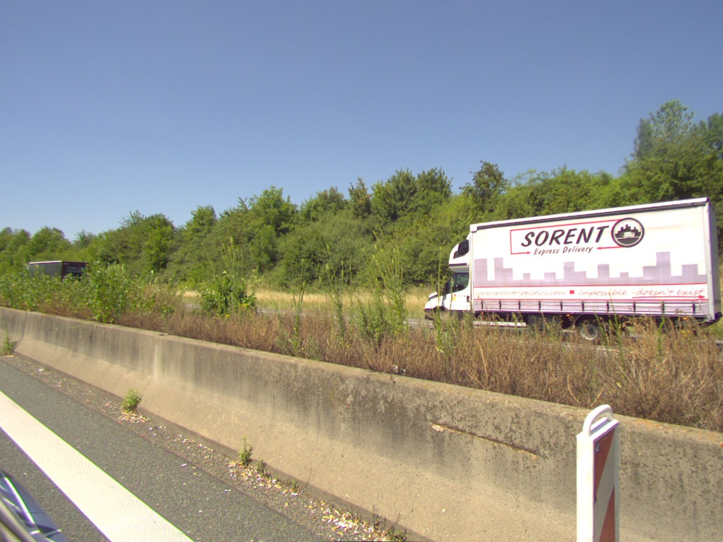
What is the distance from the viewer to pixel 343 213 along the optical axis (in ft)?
164

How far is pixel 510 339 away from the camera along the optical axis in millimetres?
14031

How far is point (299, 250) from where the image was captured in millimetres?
37251

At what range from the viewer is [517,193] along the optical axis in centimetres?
2692

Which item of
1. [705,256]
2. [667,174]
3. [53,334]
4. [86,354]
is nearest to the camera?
[86,354]

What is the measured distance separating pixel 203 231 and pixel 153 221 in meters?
17.1

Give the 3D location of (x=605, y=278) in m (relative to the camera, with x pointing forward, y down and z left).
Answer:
(12.36, 0.21, -6.78)

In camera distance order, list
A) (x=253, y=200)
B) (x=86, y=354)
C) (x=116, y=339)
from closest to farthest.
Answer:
1. (x=116, y=339)
2. (x=86, y=354)
3. (x=253, y=200)

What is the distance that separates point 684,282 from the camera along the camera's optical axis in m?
11.1

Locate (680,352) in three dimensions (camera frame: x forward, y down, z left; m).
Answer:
(11.10, 2.00, -7.99)

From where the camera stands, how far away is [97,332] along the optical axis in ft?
21.0

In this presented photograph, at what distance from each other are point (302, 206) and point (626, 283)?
47.4m

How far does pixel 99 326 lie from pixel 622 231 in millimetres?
12325

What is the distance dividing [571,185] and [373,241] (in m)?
15.2

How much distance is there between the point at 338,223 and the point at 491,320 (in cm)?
3528

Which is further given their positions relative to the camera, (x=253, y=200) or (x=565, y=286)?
(x=253, y=200)

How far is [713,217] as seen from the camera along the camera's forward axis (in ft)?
35.4

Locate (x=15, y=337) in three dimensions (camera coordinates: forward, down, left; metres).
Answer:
(9.41, 1.31, 7.07)

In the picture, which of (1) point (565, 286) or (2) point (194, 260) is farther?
(2) point (194, 260)

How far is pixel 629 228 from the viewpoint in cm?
1202

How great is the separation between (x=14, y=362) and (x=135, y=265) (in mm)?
58895

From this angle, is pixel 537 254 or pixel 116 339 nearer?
pixel 116 339

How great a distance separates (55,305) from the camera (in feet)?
27.5
